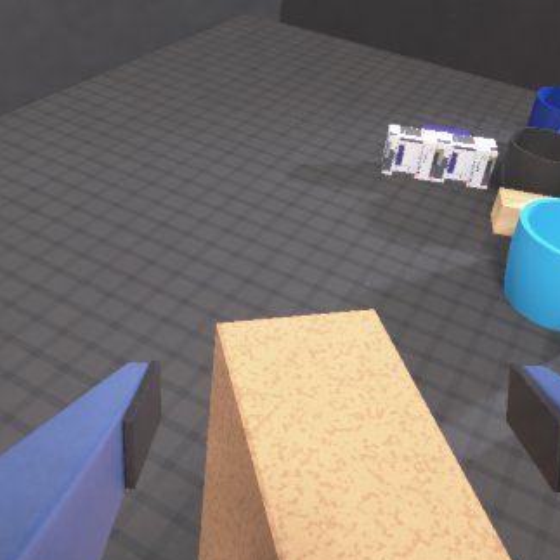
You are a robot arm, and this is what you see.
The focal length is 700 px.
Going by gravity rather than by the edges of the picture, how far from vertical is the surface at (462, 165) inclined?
About 0°.

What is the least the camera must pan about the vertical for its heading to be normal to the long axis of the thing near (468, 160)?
About 7°.

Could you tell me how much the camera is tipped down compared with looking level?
About 38°.

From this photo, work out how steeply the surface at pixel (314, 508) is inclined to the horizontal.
About 0°.

